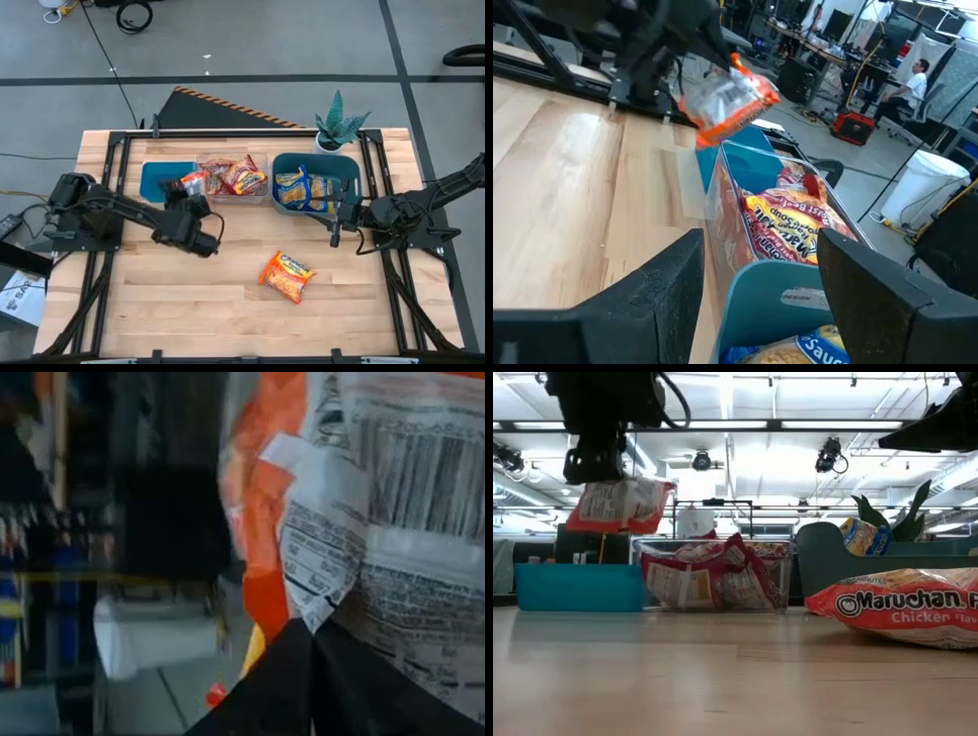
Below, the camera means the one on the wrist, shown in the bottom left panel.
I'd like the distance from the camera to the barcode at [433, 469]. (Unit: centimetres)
The camera sees the barcode at [433, 469] at a depth of 10.2 cm.
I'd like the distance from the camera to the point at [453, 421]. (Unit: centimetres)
The camera sees the point at [453, 421] at a depth of 10.3 cm.
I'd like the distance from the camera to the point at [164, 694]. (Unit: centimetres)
The camera sees the point at [164, 694] at a depth of 343.4 cm.
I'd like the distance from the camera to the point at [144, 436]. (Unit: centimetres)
The camera sees the point at [144, 436] at a depth of 299.1 cm.
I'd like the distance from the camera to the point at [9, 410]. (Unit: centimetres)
The camera sees the point at [9, 410] at a depth of 280.9 cm.
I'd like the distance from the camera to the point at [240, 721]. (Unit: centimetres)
The camera sees the point at [240, 721] at a depth of 6.2 cm.
